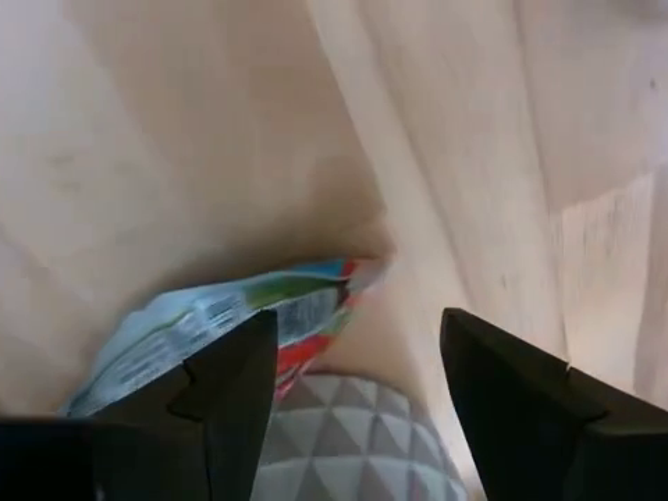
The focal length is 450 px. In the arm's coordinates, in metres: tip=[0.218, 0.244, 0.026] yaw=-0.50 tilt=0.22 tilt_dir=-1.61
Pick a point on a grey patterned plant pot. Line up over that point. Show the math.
Grey patterned plant pot: at (344, 432)
Going straight down, the gripper lands at: (349, 286)
Gap right in the image ≈ -0.003 m
Gap up in the image ≈ -0.041 m
Image right, in the arm's axes = (cos(yaw), sin(yaw)) = (cos(-0.50), sin(-0.50)) = (0.878, -0.479)
Image up, in the arm's axes = (-sin(yaw), cos(yaw)) = (0.479, 0.878)
Move = gap right · image right + gap up · image up = -0.003 · (0.878, -0.479) + (-0.041) · (0.479, 0.878) = (-0.022, -0.035) m
Goal = tip + move = (0.218, 0.244) + (-0.022, -0.035) = (0.196, 0.209) m
Distance to move = √((-0.022)² + (-0.035)²) = 0.041 m
Lined up already (within 0.02 m)? 0.041 ≥ 0.02, so no
